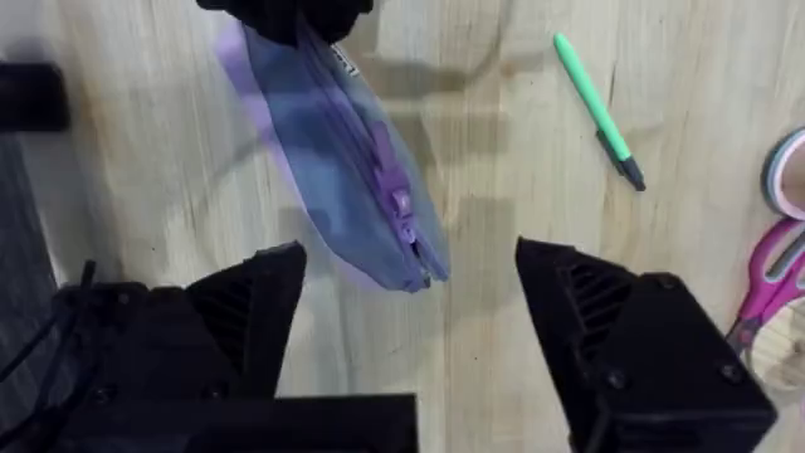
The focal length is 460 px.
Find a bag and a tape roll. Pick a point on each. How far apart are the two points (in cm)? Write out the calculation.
Bag: pixel (337, 161), depth ≈ 27.4 cm
Tape roll: pixel (785, 170), depth ≈ 37.6 cm
Difference in the image plane ≈ 35.1 cm
Depth difference = 37.6 − 27.4 = 10.2 cm
Total distance = √(difference in the image plane² + depth difference²) = √(35.1² + 10.2²) = 36.6 cm
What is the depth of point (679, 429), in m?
0.100
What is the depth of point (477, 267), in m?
0.395
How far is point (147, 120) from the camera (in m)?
0.340
